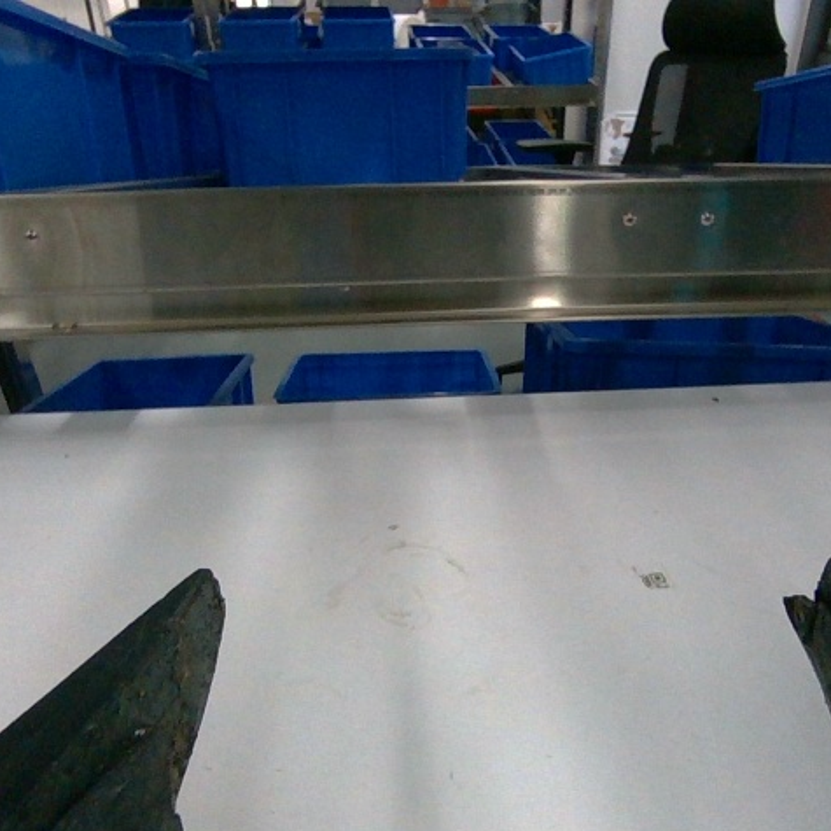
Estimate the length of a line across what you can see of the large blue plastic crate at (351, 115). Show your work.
Real size: about 31.6 cm
Endpoints: (219, 118), (465, 113)
Size in pixels = sqrt((465 - 219)^2 + (118 - 113)^2) = 246 px
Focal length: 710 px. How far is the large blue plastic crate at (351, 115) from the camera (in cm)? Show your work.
Distance = focal length * real size / size in pixels = 710 * 31.6 / 246 = 91.2 cm
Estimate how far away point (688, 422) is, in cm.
57.2
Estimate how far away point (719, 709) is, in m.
0.329
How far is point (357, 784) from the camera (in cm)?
29.6
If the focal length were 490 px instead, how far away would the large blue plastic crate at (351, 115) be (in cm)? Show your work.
Distance = focal length * real size / size in pixels = 490 * 31.6 / 246 = 62.9 cm
